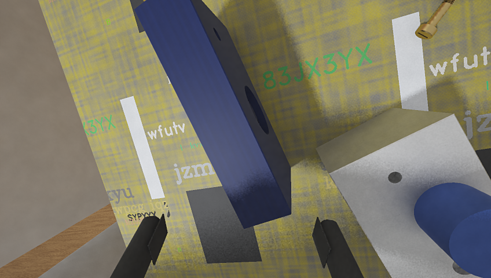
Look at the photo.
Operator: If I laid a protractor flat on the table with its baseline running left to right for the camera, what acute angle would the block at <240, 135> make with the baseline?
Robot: 64°
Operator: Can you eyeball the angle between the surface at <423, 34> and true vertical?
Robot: 0°
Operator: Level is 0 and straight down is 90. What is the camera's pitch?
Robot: 73°
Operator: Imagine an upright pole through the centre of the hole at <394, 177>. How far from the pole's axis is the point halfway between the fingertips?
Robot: 77 mm
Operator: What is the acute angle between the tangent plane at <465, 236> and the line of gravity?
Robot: 90°
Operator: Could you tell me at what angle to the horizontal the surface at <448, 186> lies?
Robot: 90°
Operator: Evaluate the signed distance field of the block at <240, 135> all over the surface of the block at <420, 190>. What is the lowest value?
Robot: 23 mm
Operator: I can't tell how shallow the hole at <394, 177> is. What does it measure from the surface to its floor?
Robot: 6 mm
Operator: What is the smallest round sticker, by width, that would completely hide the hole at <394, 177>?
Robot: 6 mm
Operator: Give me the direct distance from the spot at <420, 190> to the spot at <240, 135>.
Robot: 87 mm
